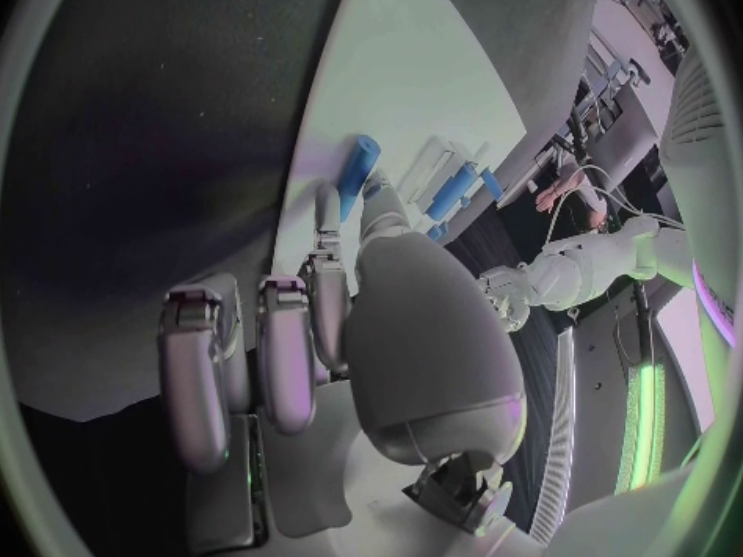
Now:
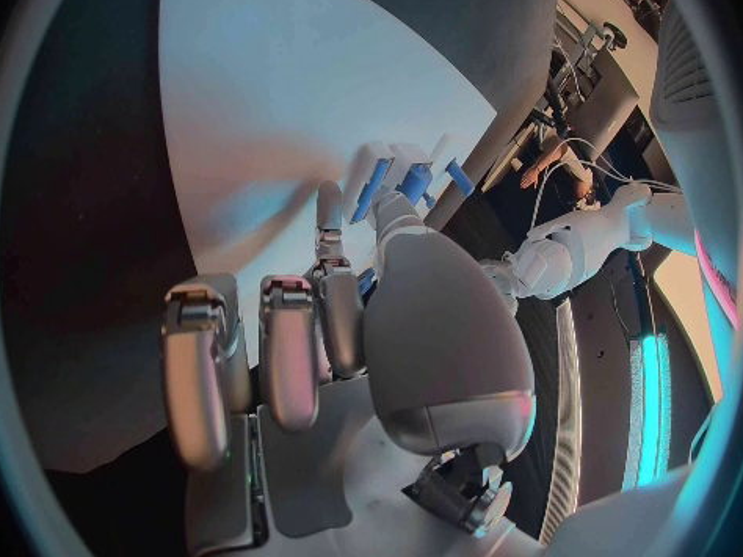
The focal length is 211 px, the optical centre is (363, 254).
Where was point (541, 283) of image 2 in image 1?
[552, 293]
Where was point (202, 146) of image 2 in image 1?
[334, 93]
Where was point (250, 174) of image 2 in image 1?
[354, 132]
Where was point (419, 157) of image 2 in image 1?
[468, 156]
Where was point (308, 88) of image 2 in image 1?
[414, 76]
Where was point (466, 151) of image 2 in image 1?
[497, 161]
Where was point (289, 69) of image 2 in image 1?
[408, 57]
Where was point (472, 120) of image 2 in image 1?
[506, 133]
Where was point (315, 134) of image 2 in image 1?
[407, 115]
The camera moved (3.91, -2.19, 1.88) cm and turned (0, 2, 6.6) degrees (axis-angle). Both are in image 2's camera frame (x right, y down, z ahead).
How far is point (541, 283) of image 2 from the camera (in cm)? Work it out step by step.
In image 1: (552, 293)
Lens distortion: too large to triangulate
Depth ≈ 29.2 cm
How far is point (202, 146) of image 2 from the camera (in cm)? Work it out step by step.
In image 1: (334, 93)
Lens distortion: too large to triangulate
Depth ≈ 6.3 cm
